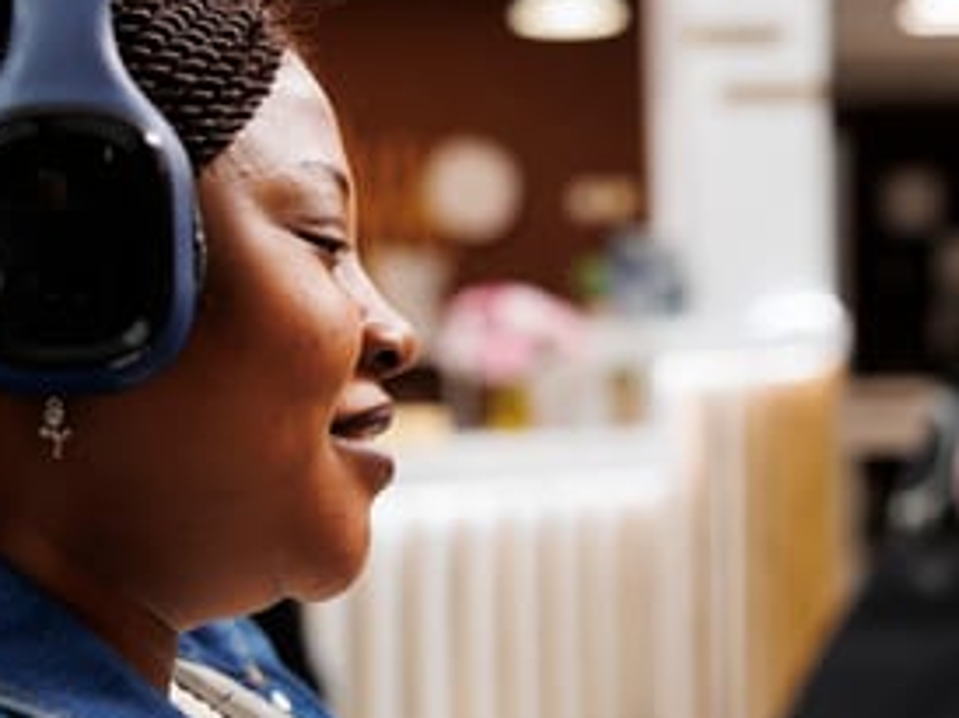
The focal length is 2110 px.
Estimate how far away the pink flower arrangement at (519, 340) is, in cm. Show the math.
Opposite edges: (438, 325), (584, 325)
Actual size ≈ 29.4 cm
Size in pixels = 584 - 438 = 146 px
Distance = focal length · actual size / size in pixels = 2110 · 29.4 / 146 = 424.9 cm
